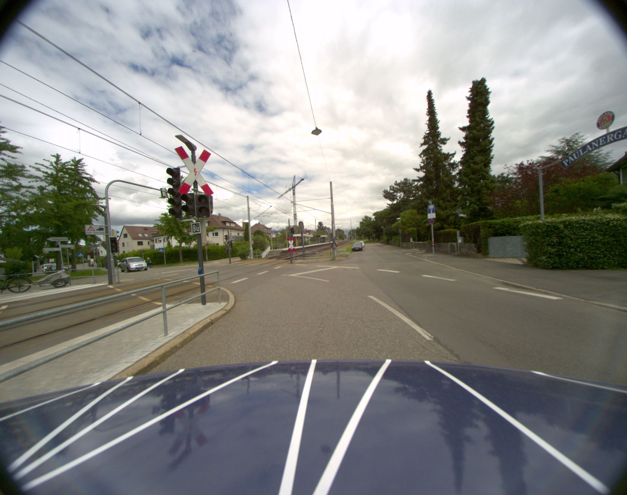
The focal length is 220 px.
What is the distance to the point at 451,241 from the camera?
1840 centimetres

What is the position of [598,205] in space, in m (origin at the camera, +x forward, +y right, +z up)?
(10.93, 14.07, 2.20)

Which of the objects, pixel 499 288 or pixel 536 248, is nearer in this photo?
pixel 499 288

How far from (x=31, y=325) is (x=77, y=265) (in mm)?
26812

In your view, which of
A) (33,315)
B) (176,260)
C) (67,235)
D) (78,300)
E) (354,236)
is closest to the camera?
(33,315)

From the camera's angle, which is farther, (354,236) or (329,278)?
(354,236)

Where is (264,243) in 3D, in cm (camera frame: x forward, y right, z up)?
(3625, -837, 108)

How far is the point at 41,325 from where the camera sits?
5640 mm

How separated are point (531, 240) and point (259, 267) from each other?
1675cm

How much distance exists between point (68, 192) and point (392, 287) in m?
34.6

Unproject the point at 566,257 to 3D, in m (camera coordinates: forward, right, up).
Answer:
(8.20, 9.39, -0.27)

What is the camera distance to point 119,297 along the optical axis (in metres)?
8.85

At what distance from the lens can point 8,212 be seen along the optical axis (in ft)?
50.0

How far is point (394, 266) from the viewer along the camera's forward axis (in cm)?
1408

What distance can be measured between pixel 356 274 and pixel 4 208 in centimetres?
2380

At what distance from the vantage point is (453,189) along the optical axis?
2056 cm

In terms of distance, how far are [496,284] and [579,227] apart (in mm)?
3773

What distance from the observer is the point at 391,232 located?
50.0 m

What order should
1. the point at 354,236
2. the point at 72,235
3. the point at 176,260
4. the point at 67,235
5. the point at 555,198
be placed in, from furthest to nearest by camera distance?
the point at 354,236, the point at 176,260, the point at 72,235, the point at 67,235, the point at 555,198

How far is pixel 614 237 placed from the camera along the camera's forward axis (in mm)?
7525

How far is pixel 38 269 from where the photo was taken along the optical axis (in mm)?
21608

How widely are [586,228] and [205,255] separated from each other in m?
42.1

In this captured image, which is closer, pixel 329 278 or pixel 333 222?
pixel 329 278
